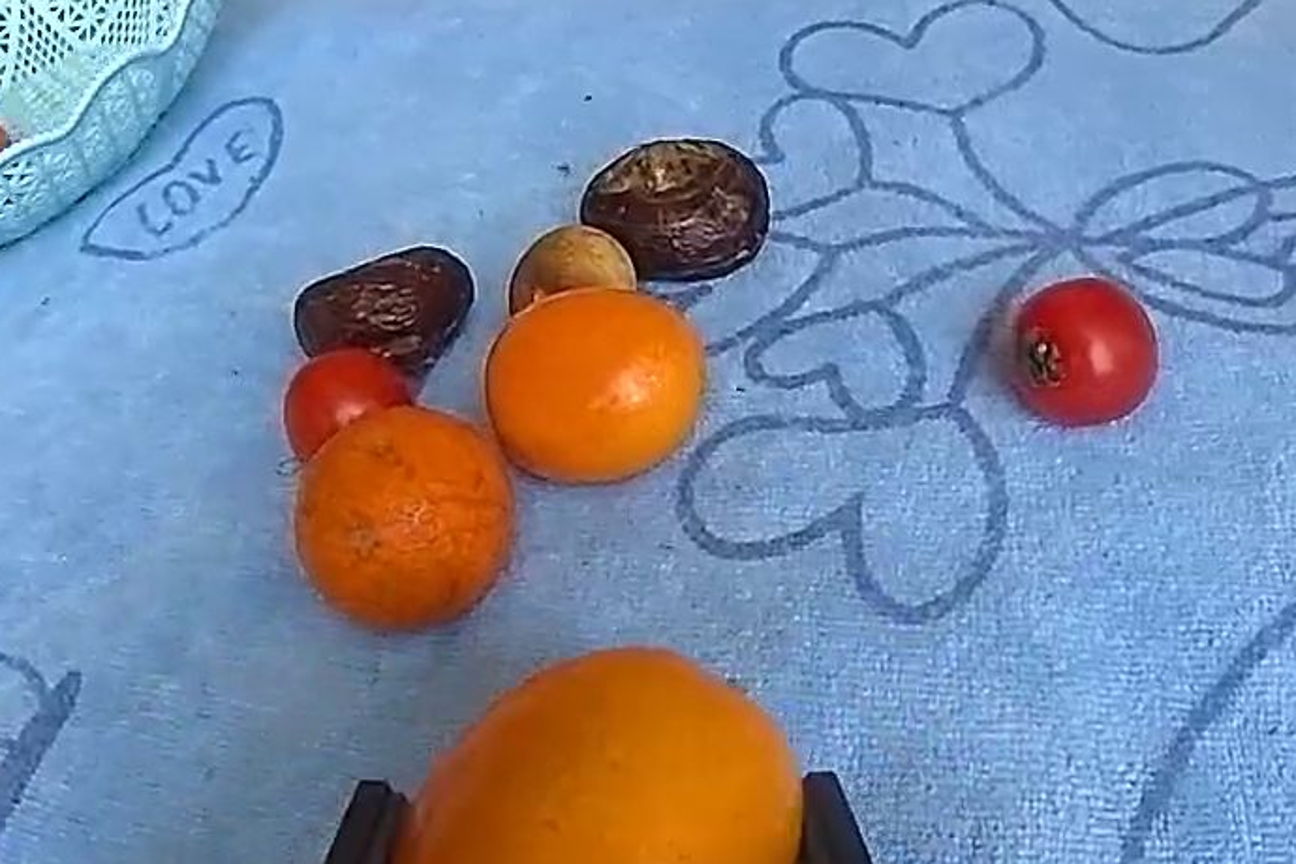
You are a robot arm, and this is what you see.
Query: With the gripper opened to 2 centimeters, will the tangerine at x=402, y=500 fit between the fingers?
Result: no
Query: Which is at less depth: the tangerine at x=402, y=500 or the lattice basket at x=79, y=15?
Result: tangerine
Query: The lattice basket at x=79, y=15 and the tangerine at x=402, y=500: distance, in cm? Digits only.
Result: 35.6
